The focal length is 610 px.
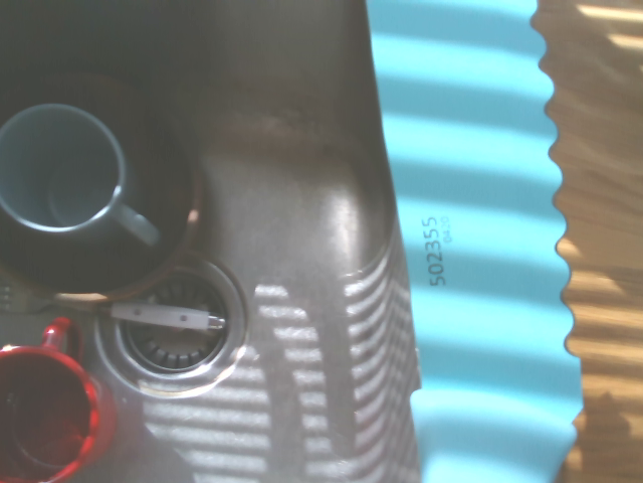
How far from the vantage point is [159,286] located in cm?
48.9

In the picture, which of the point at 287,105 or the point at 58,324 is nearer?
the point at 58,324

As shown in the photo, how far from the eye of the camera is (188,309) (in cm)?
47.9

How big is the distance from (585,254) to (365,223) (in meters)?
0.21

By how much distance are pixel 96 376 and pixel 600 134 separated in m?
0.38

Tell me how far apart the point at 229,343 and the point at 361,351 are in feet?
0.34

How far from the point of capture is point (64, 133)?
450 mm

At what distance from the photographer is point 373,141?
0.51m

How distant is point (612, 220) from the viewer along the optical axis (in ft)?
1.04

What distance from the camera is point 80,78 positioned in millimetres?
489

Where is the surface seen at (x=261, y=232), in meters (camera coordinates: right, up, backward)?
(-0.050, 0.003, -0.496)

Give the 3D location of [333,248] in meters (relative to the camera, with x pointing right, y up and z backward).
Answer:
(0.008, -0.010, -0.495)

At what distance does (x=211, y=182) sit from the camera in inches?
19.78

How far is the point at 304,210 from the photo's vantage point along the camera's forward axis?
0.50 metres

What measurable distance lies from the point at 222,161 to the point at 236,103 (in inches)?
2.03

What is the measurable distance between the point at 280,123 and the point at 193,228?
0.12 metres

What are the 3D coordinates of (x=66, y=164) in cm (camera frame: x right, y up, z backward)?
(-20.3, 5.7, -48.8)

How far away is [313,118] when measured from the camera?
51.3cm

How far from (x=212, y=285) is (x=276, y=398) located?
10.3 cm
